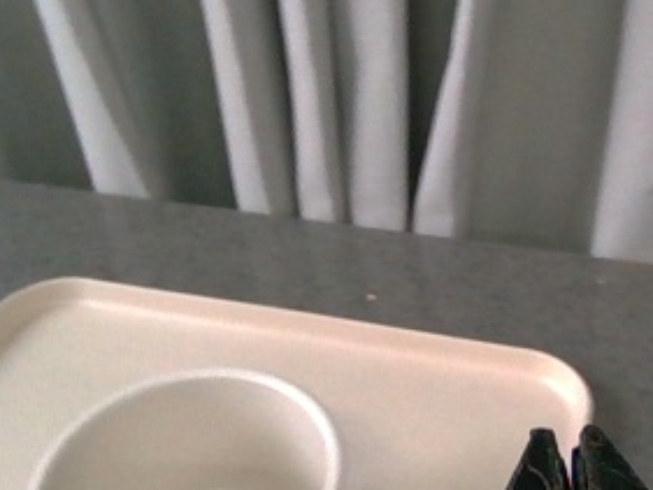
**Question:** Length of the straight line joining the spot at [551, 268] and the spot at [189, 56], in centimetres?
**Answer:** about 24.8 cm

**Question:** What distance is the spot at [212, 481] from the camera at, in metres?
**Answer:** about 0.362 m

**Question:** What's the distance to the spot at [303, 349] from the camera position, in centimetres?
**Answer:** about 47.6 cm

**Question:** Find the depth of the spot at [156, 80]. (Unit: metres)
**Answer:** about 0.583 m

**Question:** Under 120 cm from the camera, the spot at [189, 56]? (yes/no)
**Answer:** yes

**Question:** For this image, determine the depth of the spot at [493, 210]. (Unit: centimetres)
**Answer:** about 54.1 cm

